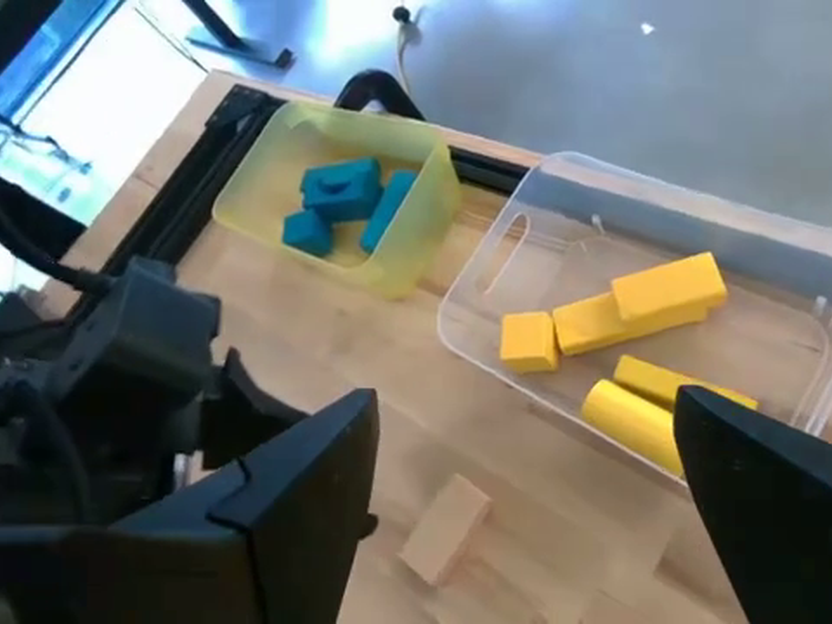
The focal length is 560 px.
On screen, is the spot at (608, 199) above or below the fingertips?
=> Above.
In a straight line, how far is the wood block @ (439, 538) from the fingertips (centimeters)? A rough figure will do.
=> Approximately 26 cm.
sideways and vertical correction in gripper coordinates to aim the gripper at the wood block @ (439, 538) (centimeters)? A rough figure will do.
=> Left 3 cm, down 19 cm.
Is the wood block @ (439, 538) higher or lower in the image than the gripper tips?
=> Lower.
